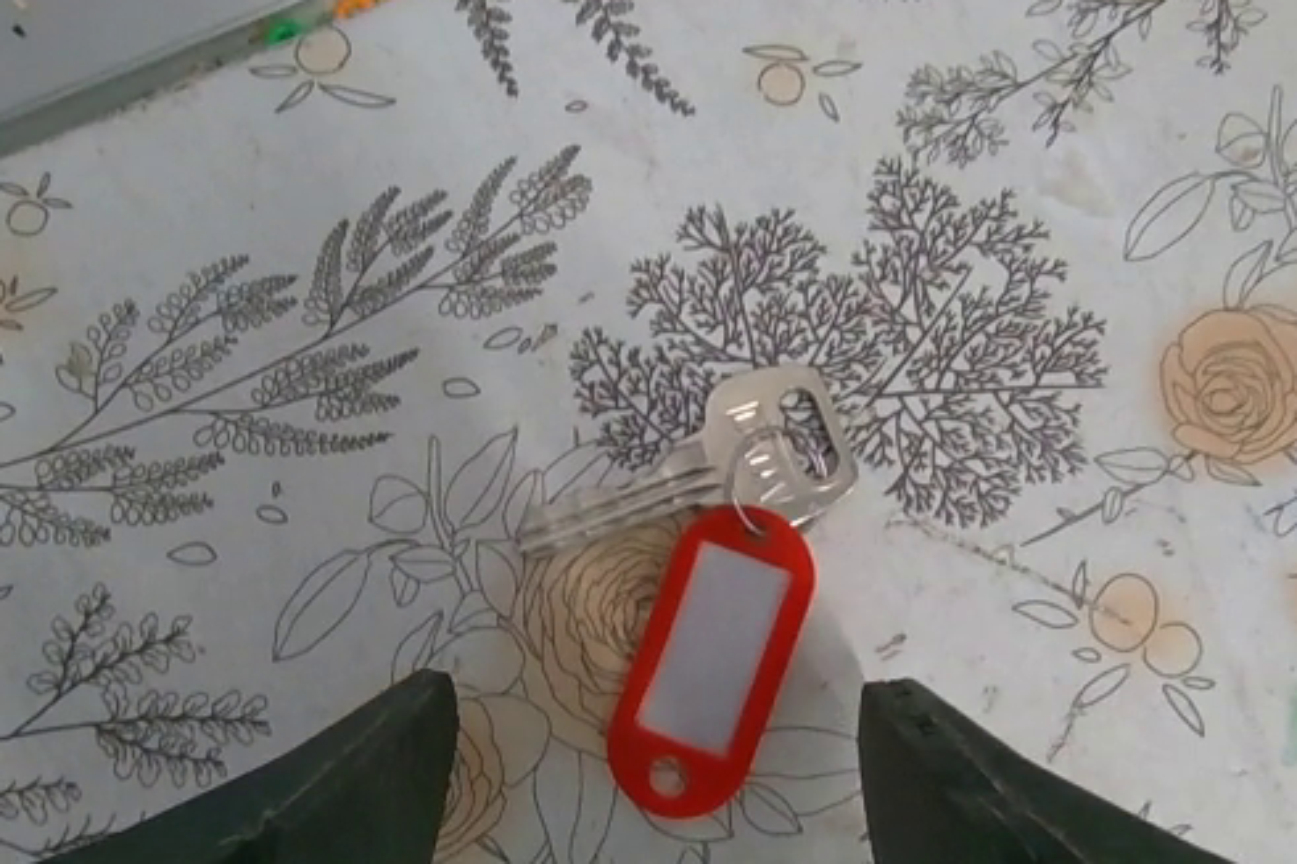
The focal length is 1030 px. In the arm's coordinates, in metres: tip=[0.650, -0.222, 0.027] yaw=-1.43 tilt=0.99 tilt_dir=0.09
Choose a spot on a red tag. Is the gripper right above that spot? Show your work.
Red tag: at (698, 701)
Where the gripper would land: (648, 699)
Gap right in the picture ≈ 0.007 m
Gap up in the picture ≈ 0.000 m
Picture right, in the arm's axes = (cos(yaw), sin(yaw)) = (cos(-1.43), sin(-1.43)) = (0.140, -0.990)
Picture up, in the arm's axes = (-sin(yaw), cos(yaw)) = (0.990, 0.140)
Move = gap right × picture right + gap up × picture up = 0.007 × (0.140, -0.990) + 0.000 × (0.990, 0.140) = (0.001, -0.007) m
New position = tip + move = (0.650, -0.222) + (0.001, -0.007) = (0.651, -0.229) m
Length of the move = √(0.001² + (-0.007)²) = 0.007 m
Lined up (within 0.02 m)? 0.007 < 0.02, so yes
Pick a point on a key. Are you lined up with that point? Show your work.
Key: at (738, 463)
Where the gripper would land: (648, 699)
Gap right in the picture ≈ 0.013 m
Gap up in the picture ≈ 0.036 m
Picture right, in the arm's axes = (cos(yaw), sin(yaw)) = (cos(-1.43), sin(-1.43)) = (0.140, -0.990)
Picture up, in the arm's axes = (-sin(yaw), cos(yaw)) = (0.990, 0.140)
Move = gap right × picture right + gap up × picture up = 0.013 × (0.140, -0.990) + 0.036 × (0.990, 0.140) = (0.037, -0.008) m
New position = tip + move = (0.650, -0.222) + (0.037, -0.008) = (0.687, -0.230) m
Length of the move = √(0.037² + (-0.008)²) = 0.038 m
Lined up (within 0.02 m)? 0.038 ≥ 0.02, so no
